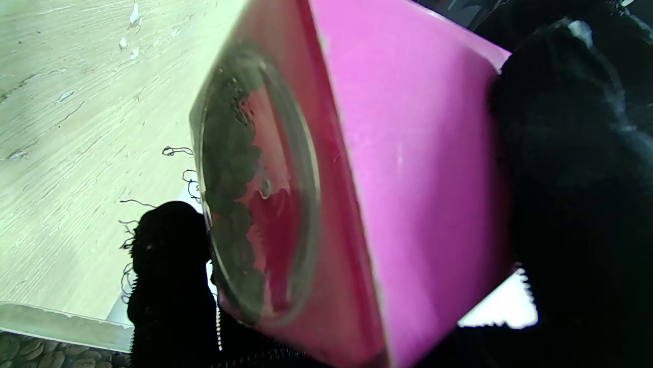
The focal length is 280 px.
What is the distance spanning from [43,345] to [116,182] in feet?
0.66

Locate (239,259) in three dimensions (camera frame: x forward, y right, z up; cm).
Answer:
(7.8, -2.3, -2.1)

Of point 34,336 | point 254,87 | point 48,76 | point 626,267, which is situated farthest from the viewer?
point 48,76

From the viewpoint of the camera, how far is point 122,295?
44.3cm

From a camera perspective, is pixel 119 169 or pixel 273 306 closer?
pixel 273 306

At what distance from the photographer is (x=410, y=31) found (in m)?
0.07

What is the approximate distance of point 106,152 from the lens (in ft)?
0.84

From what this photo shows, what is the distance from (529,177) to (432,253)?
0.090ft

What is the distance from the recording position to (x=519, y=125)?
6.5 centimetres

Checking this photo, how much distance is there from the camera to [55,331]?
150 millimetres

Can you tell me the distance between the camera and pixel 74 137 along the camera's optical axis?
0.20m

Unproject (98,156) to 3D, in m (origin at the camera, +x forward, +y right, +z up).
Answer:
(0.246, -0.198, 0.025)

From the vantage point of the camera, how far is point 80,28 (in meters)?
0.17

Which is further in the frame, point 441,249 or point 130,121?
point 130,121

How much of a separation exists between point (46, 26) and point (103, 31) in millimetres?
52

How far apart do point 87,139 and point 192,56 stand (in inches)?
8.86

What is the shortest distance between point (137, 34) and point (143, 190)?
22.2 centimetres

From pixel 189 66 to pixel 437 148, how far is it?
1.394ft

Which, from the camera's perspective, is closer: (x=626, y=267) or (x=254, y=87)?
(x=626, y=267)

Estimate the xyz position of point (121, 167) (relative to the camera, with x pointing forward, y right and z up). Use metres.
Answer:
(0.298, -0.215, 0.017)

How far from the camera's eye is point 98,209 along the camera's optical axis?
0.916 feet

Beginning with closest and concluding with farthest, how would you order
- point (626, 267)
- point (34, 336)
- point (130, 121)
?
1. point (626, 267)
2. point (34, 336)
3. point (130, 121)

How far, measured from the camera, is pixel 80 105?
7.85 inches
